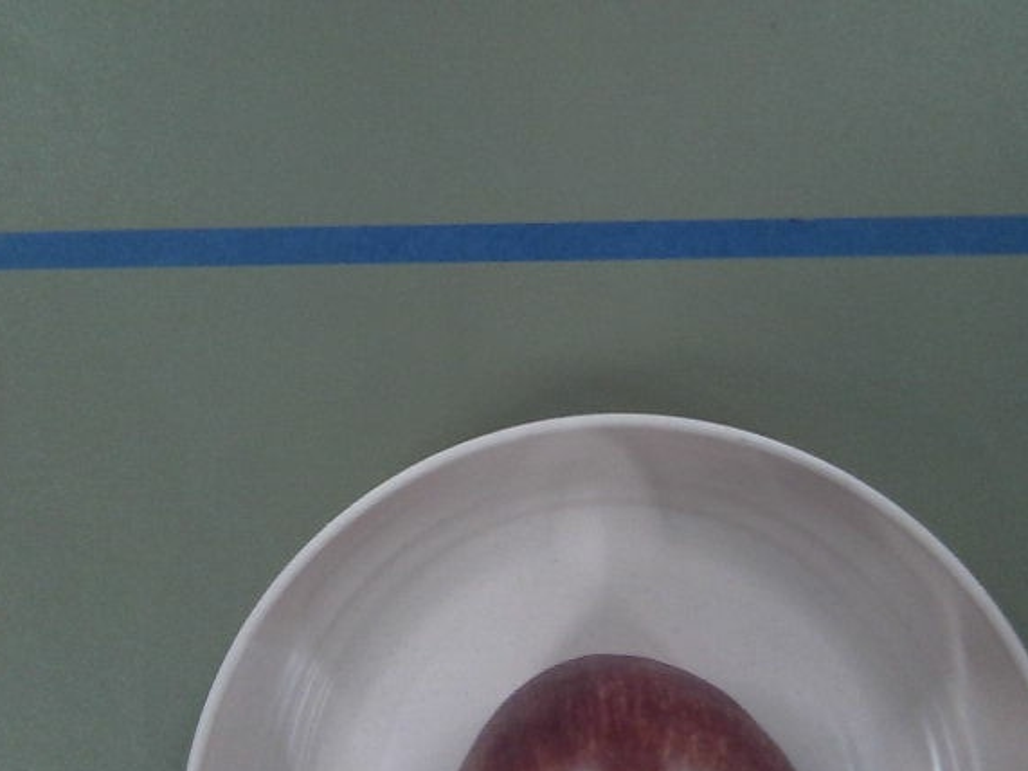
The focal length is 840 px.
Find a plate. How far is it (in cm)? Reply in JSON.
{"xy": [703, 548], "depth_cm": 20.6}
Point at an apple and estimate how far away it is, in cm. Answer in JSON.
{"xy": [616, 761], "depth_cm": 14.4}
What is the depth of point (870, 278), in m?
0.21
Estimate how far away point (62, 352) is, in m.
0.22
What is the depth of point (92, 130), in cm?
22.2
